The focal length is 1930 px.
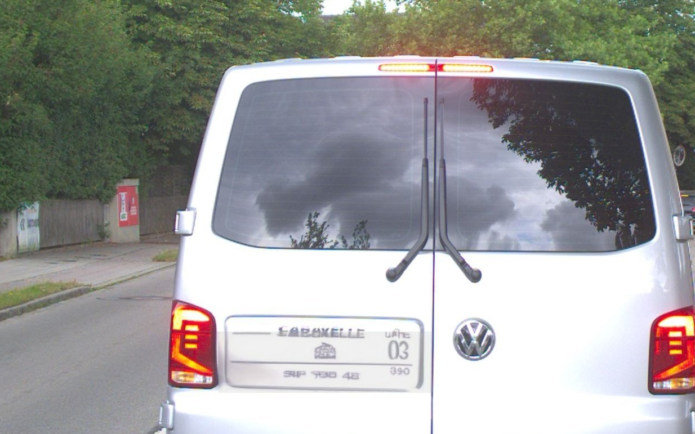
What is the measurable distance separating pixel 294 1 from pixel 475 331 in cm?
4804

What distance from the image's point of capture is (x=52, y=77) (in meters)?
36.6

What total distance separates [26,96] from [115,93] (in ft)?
18.5

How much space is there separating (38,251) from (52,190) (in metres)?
1.39

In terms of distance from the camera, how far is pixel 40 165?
37660mm

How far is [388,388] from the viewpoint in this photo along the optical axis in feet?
20.2

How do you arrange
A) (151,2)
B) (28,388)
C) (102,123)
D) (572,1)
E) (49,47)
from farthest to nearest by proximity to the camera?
(572,1) → (151,2) → (102,123) → (49,47) → (28,388)

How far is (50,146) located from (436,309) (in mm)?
32366

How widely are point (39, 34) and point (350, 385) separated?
3055 centimetres

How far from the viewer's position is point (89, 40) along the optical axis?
3713 centimetres

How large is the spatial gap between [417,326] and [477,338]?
20 centimetres

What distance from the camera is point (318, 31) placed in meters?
50.9

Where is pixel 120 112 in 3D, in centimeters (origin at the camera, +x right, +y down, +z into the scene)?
(-527, -242, 4505)

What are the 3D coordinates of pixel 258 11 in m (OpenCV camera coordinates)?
(-2.31, -5.27, 49.97)

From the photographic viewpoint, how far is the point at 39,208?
38.0 m

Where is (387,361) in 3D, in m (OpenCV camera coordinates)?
(0.13, 0.46, 6.21)

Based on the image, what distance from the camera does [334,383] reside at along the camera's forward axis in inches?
244

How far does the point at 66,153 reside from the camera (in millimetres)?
40136

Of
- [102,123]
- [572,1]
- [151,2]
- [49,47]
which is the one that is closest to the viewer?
[49,47]

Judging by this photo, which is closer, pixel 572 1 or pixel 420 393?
pixel 420 393

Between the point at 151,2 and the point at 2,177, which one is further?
the point at 151,2

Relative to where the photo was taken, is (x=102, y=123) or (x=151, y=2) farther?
(x=151, y=2)

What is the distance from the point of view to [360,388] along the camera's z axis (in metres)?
6.19
